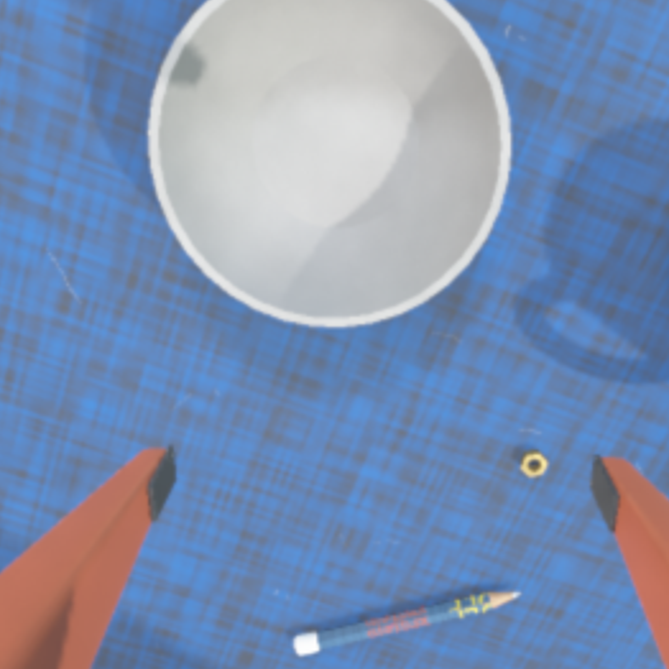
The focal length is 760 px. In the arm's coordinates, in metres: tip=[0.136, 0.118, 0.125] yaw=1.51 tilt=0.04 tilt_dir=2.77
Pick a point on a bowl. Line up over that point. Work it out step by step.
Bowl: at (330, 141)
Spot straight below the gripper: (381, 289)
Error right in the picture ≈ -0.019 m
Error up in the picture ≈ 0.049 m
Picture right, in the arm's axes = (cos(yaw), sin(yaw)) = (cos(1.51), sin(1.51)) = (0.061, 0.998)
Picture up, in the arm's axes = (-sin(yaw), cos(yaw)) = (-0.998, 0.061)
Move = error right × picture right + error up × picture up = -0.019 × (0.061, 0.998) + 0.049 × (-0.998, 0.061) = (-0.050, -0.016) m
Goal = tip + move = (0.136, 0.118) + (-0.050, -0.016) = (0.086, 0.102) m
Length of the move = √((-0.050)² + (-0.016)²) = 0.052 m
Lined up already (within 0.02 m)? 0.052 ≥ 0.02, so no
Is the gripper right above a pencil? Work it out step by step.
Pencil: at (399, 621)
Spot straight below the gripper: (381, 289)
Error right in the picture ≈ 0.010 m
Error up in the picture ≈ -0.161 m
Picture right, in the arm's axes = (cos(yaw), sin(yaw)) = (cos(1.51), sin(1.51)) = (0.061, 0.998)
Picture up, in the arm's axes = (-sin(yaw), cos(yaw)) = (-0.998, 0.061)
Move = error right × picture right + error up × picture up = 0.010 × (0.061, 0.998) + (-0.161) × (-0.998, 0.061) = (0.161, 0.000) m
Goal = tip + move = (0.136, 0.118) + (0.161, 0.000) = (0.297, 0.118) m
Length of the move = √(0.161² + 0.000²) = 0.161 m
Lined up (within 0.02 m)? 0.161 ≥ 0.02, so no
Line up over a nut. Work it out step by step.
Nut: at (532, 468)
Spot straight below the gripper: (381, 289)
Error right in the picture ≈ 0.065 m
Error up in the picture ≈ -0.085 m
Picture right, in the arm's axes = (cos(yaw), sin(yaw)) = (cos(1.51), sin(1.51)) = (0.061, 0.998)
Picture up, in the arm's axes = (-sin(yaw), cos(yaw)) = (-0.998, 0.061)
Move = error right × picture right + error up × picture up = 0.065 × (0.061, 0.998) + (-0.085) × (-0.998, 0.061) = (0.089, 0.060) m
Goal = tip + move = (0.136, 0.118) + (0.089, 0.060) = (0.225, 0.178) m
Length of the move = √(0.089² + 0.060²) = 0.107 m
Lined up already (within 0.02 m)? 0.107 ≥ 0.02, so no
